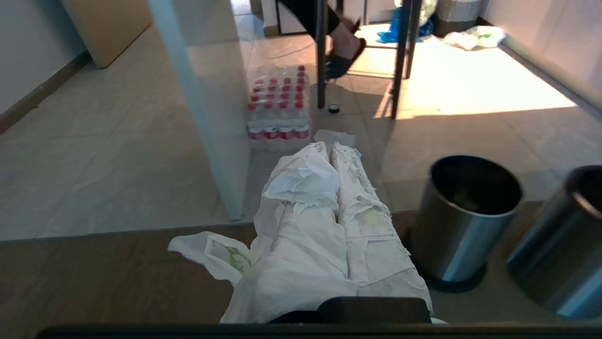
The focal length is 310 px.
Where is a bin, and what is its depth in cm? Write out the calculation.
Location: (473, 191)
Edges: (441, 290), (484, 158)
Size in pixels = √((484 − 441)² + (290 − 158)²) = 139 px
Real size ≈ 35.8 cm
Distance = focal length × real size ÷ size in pixels = 310 × 35.8 ÷ 139 = 79.8 cm
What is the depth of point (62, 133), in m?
1.510
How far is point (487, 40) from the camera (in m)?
1.863
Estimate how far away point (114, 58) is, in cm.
217.6
